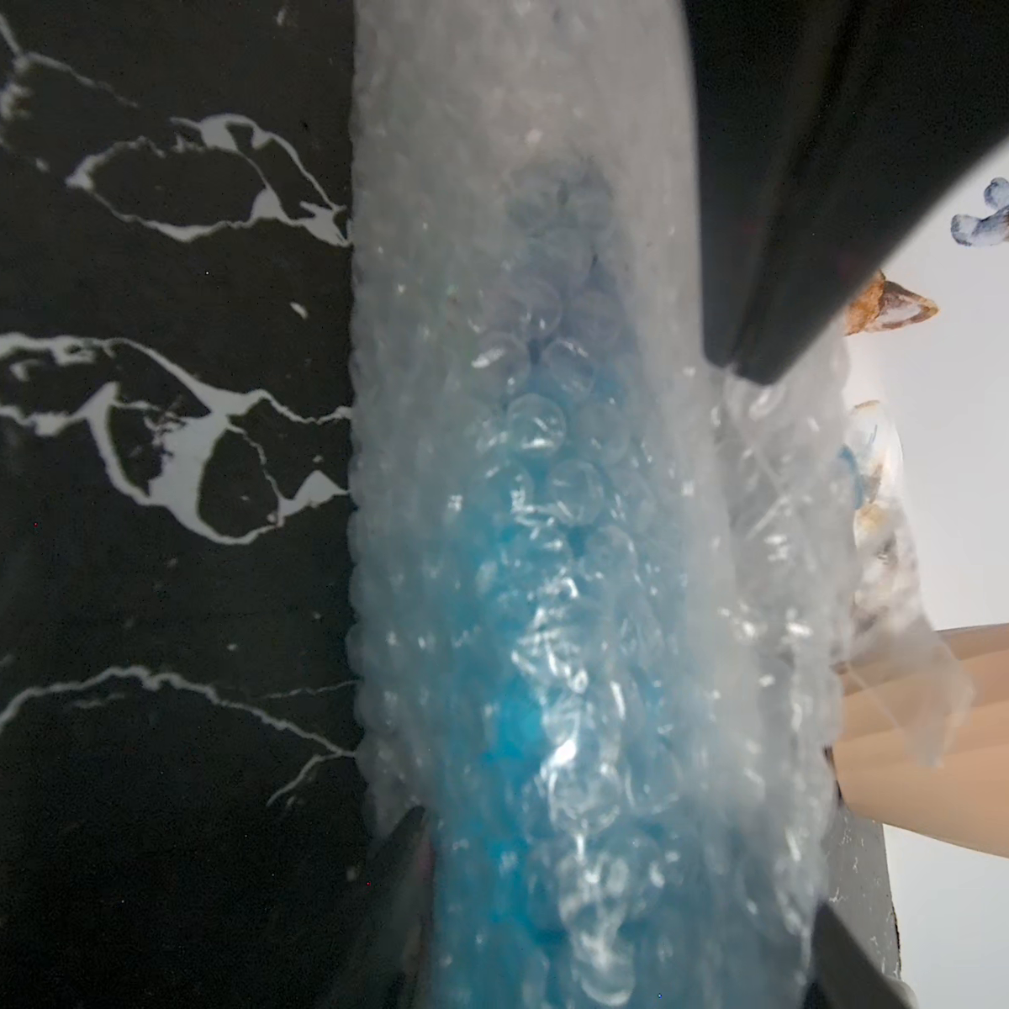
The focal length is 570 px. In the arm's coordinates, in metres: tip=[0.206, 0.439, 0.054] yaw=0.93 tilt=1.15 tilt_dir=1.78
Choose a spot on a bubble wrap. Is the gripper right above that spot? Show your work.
Bubble wrap: pixel (589, 567)
Where the gripper would land: (430, 808)
Offset right in the picture ≈ -0.017 m (measured in the arm's xy plane; from this camera angle, the point appears right of the landing spot)
Offset up in the picture ≈ 0.038 m
Picture right, in the arm's axes = (cos(yaw), sin(yaw)) = (cos(0.93), sin(0.93)) = (0.598, 0.802)
Picture up, in the arm's axes = (-sin(yaw), cos(yaw)) = (-0.802, 0.598)
Move = offset right * picture right + offset up * picture up = -0.017 * (0.598, 0.802) + 0.038 * (-0.802, 0.598) = (-0.041, 0.009) m
Target = tip + move = (0.206, 0.439) + (-0.041, 0.009) = (0.165, 0.448) m
Distance to move = sqrt((-0.041)^2 + 0.009^2) = 0.042 m
Lined up (within 0.02 m)? 0.042 >= 0.02, so no
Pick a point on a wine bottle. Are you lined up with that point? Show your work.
Wine bottle: pixel (535, 743)
Where the gripper would land: (430, 808)
Offset right in the picture ≈ -0.022 m (measured in the arm's xy plane; from this camera angle, the point appears right of the landing spot)
Offset up in the picture ≈ 0.015 m
Picture right, in the arm's axes = (cos(yaw), sin(yaw)) = (cos(0.93), sin(0.93)) = (0.598, 0.802)
Picture up, in the arm's axes = (-sin(yaw), cos(yaw)) = (-0.802, 0.598)
Move = offset right * picture right + offset up * picture up = -0.022 * (0.598, 0.802) + 0.015 * (-0.802, 0.598) = (-0.025, -0.009) m
Target = tip + move = (0.206, 0.439) + (-0.025, -0.009) = (0.181, 0.430) m
Distance to move = sqrt((-0.025)^2 + (-0.009)^2) = 0.027 m
Lined up (within 0.02 m)? 0.027 >= 0.02, so no
